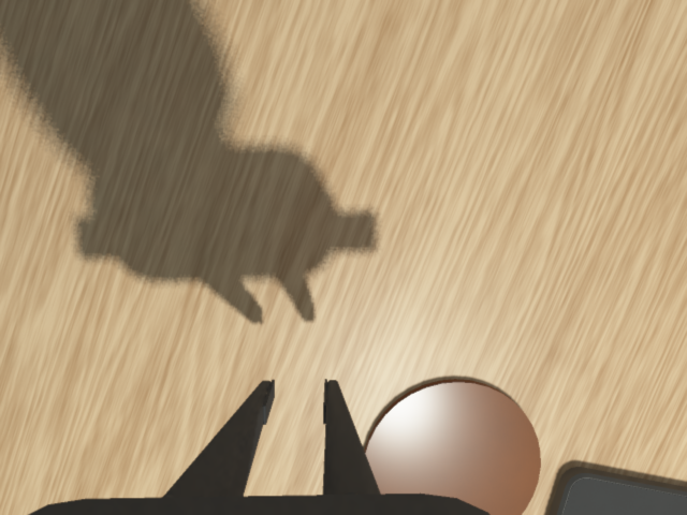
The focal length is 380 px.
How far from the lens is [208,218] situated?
0.595 ft

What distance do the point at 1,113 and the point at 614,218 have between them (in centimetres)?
29.5

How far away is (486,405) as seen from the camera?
7.75 inches

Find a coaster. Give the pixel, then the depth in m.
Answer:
[457,446], 0.198 m

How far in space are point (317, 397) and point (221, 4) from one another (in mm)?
190

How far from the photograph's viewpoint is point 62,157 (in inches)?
6.86

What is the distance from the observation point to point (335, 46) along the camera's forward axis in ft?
0.581

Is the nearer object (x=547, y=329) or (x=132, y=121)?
(x=132, y=121)

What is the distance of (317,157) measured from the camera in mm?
182

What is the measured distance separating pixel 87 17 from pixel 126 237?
98 millimetres

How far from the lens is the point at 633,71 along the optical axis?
0.615 feet

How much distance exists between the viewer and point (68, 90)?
6.74 inches

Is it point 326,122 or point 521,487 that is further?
point 521,487

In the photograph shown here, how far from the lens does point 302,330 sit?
7.49 inches

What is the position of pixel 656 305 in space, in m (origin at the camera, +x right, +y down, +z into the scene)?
(0.165, 0.025, 0.202)

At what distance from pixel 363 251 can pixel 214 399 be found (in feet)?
0.344

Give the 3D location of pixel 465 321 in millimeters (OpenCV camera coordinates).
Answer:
(62, 33, 196)
